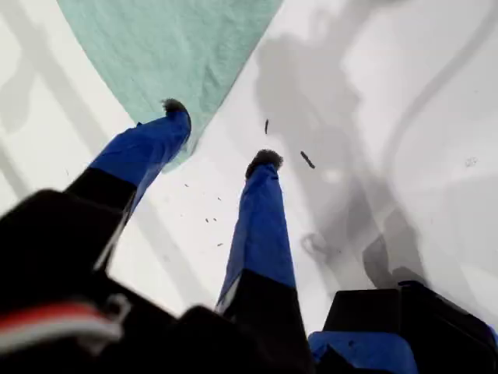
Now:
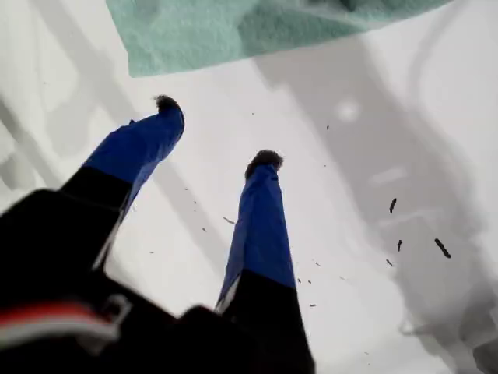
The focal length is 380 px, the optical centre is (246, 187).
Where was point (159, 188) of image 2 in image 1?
[90, 150]
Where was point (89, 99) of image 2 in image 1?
[30, 71]
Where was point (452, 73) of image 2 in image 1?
out of view
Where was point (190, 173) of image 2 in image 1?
[115, 128]
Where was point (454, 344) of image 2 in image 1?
[347, 257]
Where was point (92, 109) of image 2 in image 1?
[33, 80]
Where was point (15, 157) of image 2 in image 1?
out of view
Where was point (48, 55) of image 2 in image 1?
out of view
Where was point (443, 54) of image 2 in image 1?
out of view
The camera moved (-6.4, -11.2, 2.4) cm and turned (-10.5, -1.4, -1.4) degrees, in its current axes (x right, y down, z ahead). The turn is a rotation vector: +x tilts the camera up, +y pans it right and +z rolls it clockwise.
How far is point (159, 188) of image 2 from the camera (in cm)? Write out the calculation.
Same point in image 1: (90, 150)
Lens distortion: small
With the camera's turn undone = (90, 150) rotated by (10.5, 1.4, 1.4) degrees = (97, 74)
Disparity in y = 74 - 188 = -114 px
Pixels from centre = 74 - 187 = -113 px
Depth = (focal length × move down - pixels from centre × move ahead) / disparity = (380 × (-11.2) - (-113) × 2.4) / (-114) = (-4256 - (-271.2)) / (-114) = -3984.8 / (-114) = 35.0 cm
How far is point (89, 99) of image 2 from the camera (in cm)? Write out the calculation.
Same point in image 1: (30, 71)
Lens distortion: small
With the camera's turn undone = (30, 71) rotated by (10.5, 1.4, 1.4) degrees = (30, -14)
Disparity in y = -14 - 99 = -113 px
Pixels from centre = -14 - 187 = -201 px
Depth = (focal length × move down - pixels from centre × move ahead) / disparity = (380 × (-11.2) - (-201) × 2.4) / (-113) = (-4256 - (-482.4)) / (-113) = -3773.6 / (-113) = 33.4 cm
